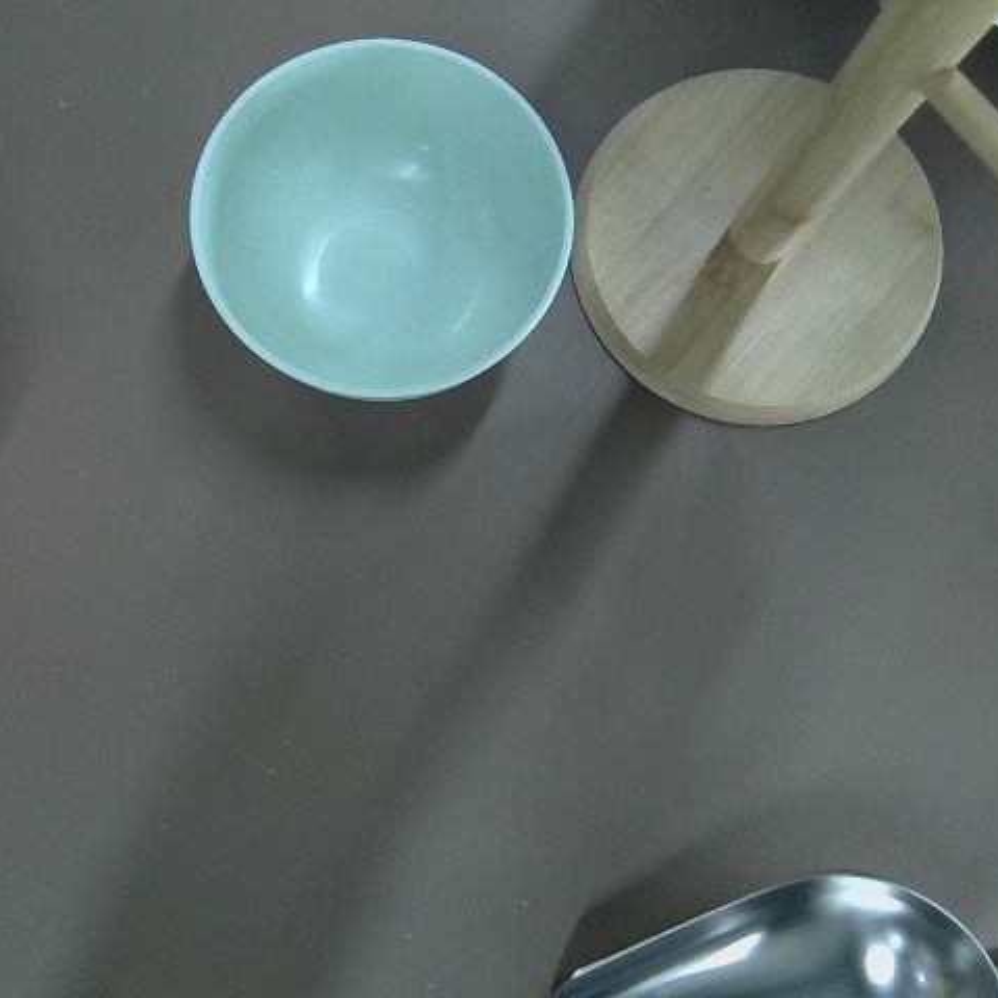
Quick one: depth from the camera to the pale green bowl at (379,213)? 15.1 inches
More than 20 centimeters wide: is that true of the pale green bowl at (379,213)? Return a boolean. false
